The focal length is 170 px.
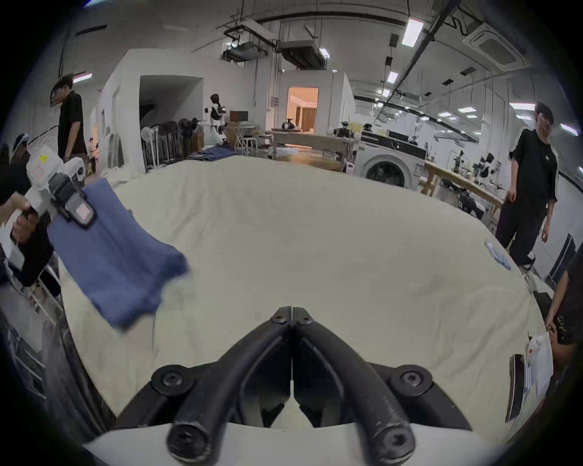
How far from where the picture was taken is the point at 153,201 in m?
0.440

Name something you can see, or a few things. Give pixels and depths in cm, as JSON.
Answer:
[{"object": "washing machine", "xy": [386, 167], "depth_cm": 123.8}]

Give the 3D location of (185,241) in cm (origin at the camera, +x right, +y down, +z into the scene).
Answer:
(-21.4, 1.8, 30.6)

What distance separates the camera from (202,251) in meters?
0.292

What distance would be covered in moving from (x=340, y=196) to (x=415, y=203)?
399mm

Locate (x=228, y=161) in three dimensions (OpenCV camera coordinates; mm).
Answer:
(-361, -410, 892)

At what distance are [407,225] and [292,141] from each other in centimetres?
138.6

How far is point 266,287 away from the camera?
0.799ft

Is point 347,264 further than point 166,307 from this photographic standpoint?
Yes

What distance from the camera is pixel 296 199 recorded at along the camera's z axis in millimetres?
512

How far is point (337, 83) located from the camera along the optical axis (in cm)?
426.4

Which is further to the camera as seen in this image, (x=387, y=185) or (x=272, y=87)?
(x=272, y=87)

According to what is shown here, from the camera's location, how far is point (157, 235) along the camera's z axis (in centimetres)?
31.0

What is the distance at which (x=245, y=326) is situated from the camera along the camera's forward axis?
7.46 inches

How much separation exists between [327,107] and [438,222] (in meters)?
6.156

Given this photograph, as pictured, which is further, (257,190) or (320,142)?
(320,142)

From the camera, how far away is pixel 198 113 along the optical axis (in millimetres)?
3626

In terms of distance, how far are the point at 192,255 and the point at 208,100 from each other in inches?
215.02
